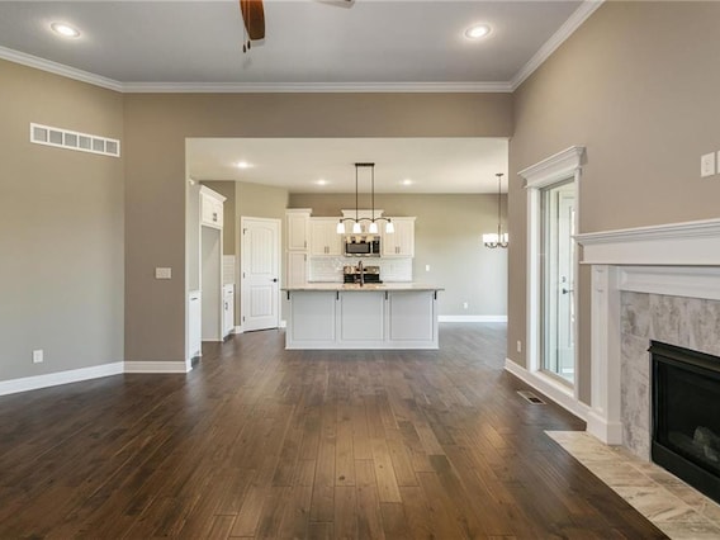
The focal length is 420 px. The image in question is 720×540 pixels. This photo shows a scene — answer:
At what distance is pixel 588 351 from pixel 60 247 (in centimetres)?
526

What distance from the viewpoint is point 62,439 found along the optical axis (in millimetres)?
3018

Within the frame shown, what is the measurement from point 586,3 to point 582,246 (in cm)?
197

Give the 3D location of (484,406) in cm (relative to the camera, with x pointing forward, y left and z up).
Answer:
(384, -114, -124)

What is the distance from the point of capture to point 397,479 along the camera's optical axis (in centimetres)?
251

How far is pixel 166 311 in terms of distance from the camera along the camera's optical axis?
16.0 ft

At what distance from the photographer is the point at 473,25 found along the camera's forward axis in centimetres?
373

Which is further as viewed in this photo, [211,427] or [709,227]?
[211,427]

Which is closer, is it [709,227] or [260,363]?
[709,227]

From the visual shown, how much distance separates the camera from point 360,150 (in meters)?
5.64

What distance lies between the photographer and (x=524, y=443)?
3069mm

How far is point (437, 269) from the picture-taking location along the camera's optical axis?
9723 mm

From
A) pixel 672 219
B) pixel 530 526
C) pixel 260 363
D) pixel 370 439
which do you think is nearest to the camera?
pixel 530 526

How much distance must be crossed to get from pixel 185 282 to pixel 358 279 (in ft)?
16.2

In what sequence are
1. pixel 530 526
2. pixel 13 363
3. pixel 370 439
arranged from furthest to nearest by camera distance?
pixel 13 363 → pixel 370 439 → pixel 530 526

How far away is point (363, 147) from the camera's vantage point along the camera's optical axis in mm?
5493

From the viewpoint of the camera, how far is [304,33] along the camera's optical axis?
379 cm

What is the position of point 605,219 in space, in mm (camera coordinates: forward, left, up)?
(3265, -1880, 386)

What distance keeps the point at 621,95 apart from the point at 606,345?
5.95 feet

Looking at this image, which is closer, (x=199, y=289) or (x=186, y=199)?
(x=186, y=199)

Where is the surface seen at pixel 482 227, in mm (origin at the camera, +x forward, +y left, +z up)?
(9738, -2822, 987)

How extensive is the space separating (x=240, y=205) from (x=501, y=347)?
17.5ft

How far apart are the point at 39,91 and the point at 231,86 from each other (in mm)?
1963
